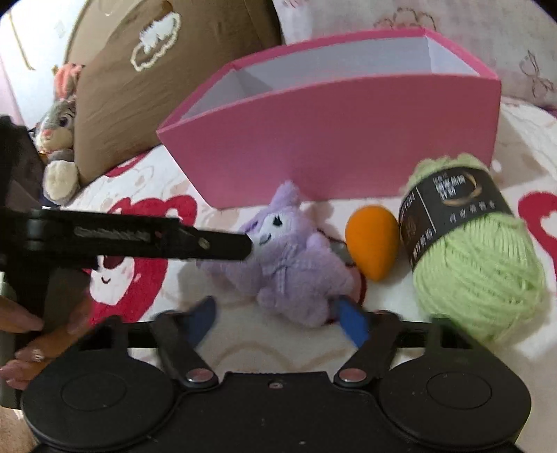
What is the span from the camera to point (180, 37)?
0.307 m

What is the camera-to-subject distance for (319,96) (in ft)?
0.477

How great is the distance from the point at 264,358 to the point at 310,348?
0.031m

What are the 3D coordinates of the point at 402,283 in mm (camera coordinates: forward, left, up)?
(157, -85, -27)

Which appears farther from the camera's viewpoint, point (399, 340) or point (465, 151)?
point (465, 151)

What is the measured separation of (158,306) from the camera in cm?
21.9

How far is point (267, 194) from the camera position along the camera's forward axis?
0.238 m

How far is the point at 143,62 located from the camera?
0.353 metres

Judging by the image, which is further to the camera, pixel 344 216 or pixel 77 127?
pixel 77 127

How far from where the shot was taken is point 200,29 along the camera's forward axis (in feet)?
0.960

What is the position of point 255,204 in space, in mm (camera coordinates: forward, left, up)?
(254, 19, 38)

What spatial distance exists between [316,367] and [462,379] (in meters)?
0.108

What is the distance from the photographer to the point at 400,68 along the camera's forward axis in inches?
9.98

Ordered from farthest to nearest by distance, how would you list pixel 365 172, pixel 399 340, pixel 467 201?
pixel 365 172 → pixel 467 201 → pixel 399 340

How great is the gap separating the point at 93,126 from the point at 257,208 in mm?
523

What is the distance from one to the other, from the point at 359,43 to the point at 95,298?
1.503ft

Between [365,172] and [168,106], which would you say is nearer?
[365,172]

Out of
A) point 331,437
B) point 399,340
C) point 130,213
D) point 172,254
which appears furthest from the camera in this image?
point 130,213

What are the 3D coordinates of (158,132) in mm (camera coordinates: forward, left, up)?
(197, 102, 97)

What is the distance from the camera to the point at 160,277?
0.242m

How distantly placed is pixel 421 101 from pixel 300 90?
0.258 feet

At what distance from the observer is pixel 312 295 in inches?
5.92
